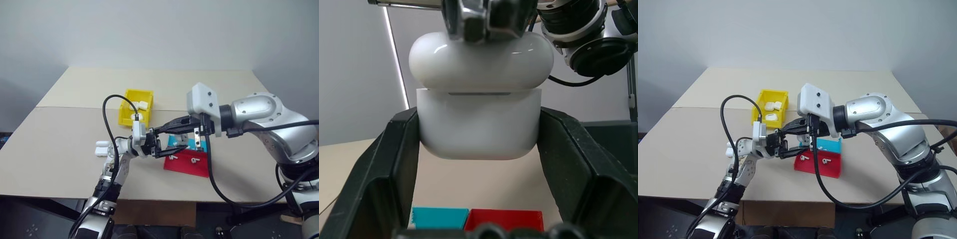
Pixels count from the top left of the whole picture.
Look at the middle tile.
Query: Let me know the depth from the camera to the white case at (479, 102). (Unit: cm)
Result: I'd estimate 8.2cm.
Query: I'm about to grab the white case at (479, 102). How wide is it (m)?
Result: It measures about 0.047m.
